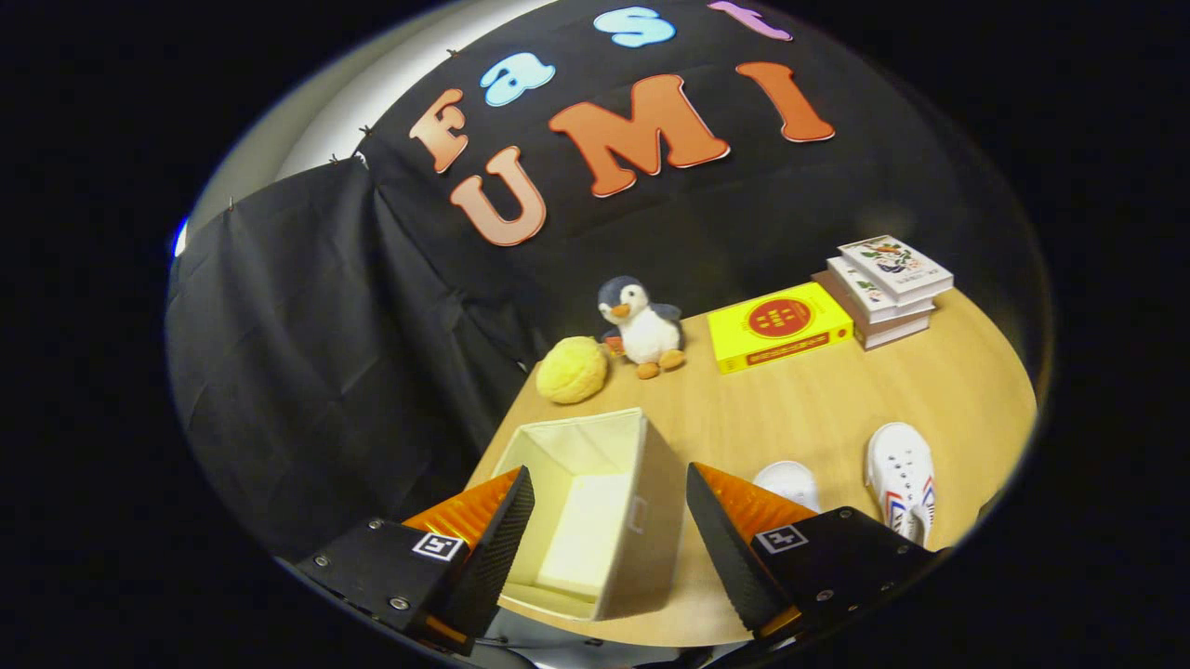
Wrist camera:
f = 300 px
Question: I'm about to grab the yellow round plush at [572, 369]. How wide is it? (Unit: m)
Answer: around 0.157 metres

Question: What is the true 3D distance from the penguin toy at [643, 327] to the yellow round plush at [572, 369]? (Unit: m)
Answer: around 0.174 metres

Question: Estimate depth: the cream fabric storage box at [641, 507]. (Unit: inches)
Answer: around 9.4 inches

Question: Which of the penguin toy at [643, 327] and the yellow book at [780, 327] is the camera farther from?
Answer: the penguin toy

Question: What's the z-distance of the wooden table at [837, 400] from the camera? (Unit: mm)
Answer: around 345 millimetres

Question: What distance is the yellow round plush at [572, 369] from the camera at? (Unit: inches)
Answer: around 24.4 inches

